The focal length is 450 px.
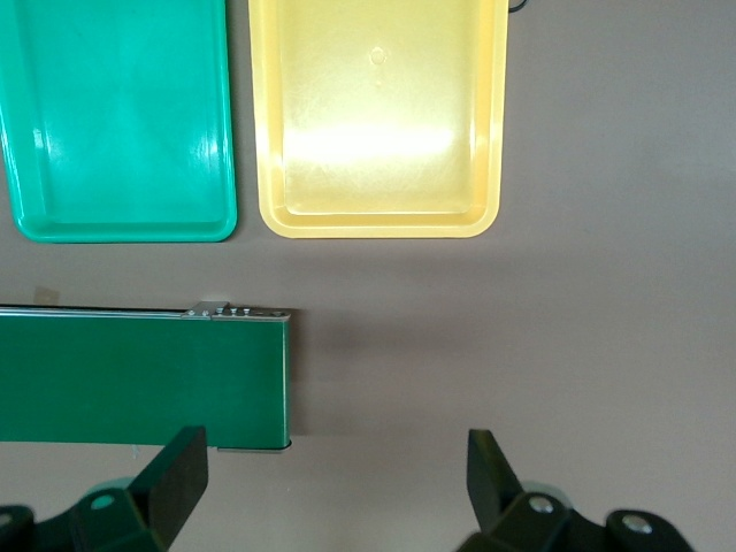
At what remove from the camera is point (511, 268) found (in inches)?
20.74

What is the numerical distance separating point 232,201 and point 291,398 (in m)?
0.251

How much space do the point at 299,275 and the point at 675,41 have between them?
0.489 m

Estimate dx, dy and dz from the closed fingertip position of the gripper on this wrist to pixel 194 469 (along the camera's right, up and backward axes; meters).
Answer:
(-0.045, -0.001, 0.023)

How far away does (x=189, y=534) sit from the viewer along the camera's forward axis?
1.972ft

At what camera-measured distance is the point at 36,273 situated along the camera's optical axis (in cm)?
53.2

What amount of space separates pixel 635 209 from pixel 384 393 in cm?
36.9

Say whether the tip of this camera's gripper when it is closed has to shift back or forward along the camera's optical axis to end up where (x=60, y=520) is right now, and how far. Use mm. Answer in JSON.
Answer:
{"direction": "back", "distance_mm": 60}

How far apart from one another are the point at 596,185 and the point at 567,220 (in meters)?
0.050

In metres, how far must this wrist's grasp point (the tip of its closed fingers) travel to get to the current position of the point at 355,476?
0.463

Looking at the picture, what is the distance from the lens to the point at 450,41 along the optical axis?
47.9 centimetres

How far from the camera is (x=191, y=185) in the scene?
51.0 centimetres

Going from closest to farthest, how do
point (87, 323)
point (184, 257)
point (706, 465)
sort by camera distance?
1. point (87, 323)
2. point (184, 257)
3. point (706, 465)

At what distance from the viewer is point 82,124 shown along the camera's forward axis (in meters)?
0.499

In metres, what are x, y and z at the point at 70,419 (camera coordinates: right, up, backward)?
(-0.335, -0.158, -0.492)

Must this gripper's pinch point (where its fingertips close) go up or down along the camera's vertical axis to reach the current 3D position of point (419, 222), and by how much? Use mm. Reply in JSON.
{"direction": "up", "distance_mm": 122}

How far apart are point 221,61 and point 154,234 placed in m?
0.203

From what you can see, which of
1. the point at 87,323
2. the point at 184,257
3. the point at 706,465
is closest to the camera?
the point at 87,323

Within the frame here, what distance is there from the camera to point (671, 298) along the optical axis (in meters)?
0.533

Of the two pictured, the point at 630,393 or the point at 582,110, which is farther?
the point at 630,393

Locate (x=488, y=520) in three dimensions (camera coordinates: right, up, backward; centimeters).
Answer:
(3.2, -6.6, -12.0)

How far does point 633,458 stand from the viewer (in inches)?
22.59

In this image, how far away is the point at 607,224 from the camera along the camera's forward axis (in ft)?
1.695

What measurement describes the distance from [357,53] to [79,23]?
0.993 feet

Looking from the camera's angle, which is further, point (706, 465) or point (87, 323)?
point (706, 465)

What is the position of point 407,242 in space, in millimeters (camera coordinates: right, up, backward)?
(43, 42, -521)
